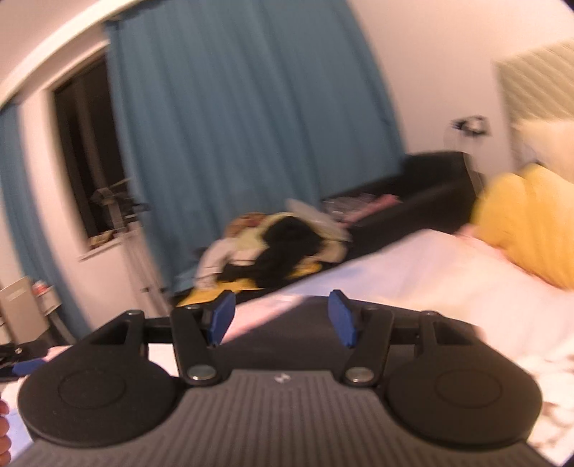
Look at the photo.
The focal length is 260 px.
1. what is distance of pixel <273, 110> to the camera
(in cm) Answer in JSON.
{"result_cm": 146.1}
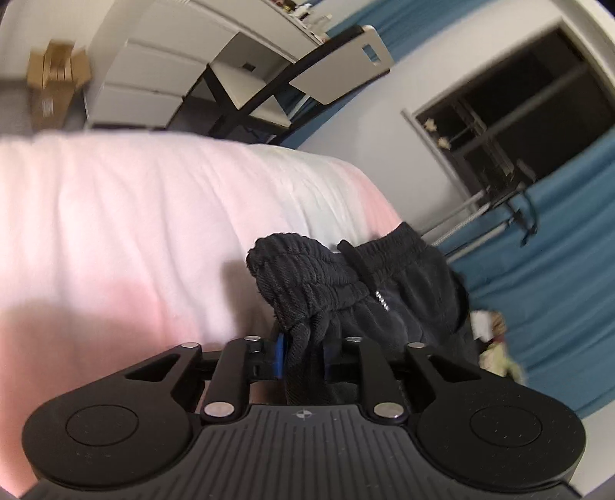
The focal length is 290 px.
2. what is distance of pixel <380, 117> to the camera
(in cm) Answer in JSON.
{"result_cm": 148.2}
